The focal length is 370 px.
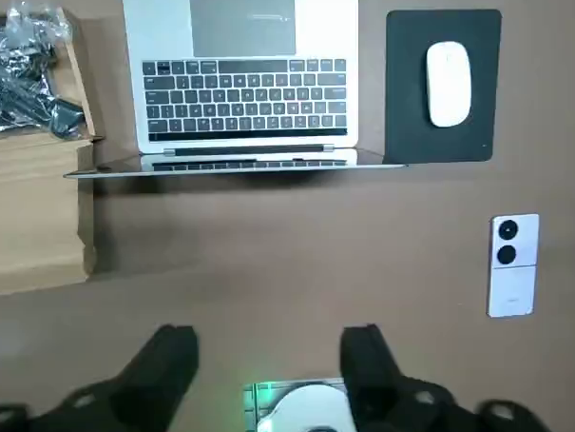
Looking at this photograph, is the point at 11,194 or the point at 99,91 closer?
the point at 11,194

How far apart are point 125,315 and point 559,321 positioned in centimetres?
69.7

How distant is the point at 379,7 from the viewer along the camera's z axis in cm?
49.5

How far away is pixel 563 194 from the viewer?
556 mm

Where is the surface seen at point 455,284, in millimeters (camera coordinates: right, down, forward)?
(266, 108, 574)

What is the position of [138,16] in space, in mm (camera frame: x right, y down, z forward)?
(-193, -258, 478)

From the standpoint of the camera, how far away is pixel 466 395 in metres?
0.613

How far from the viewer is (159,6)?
0.477 meters

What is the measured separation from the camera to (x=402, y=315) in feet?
1.901

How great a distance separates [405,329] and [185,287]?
0.352 meters

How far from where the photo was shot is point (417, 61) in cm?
50.9

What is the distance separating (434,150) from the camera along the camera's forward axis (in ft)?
1.752

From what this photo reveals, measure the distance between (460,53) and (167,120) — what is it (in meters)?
0.408

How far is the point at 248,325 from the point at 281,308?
0.192 ft

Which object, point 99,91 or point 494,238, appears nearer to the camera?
point 99,91

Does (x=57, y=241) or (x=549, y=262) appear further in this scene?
(x=549, y=262)

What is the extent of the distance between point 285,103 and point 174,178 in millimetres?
188

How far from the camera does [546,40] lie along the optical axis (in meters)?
0.514

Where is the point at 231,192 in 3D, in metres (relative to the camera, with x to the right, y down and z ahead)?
(-0.080, -0.033, 0.530)

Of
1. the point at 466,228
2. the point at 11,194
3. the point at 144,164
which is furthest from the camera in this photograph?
the point at 466,228

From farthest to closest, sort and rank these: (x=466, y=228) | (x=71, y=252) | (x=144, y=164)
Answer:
(x=466, y=228) > (x=71, y=252) > (x=144, y=164)

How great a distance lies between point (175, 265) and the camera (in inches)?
21.49

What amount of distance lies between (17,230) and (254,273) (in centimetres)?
30.7
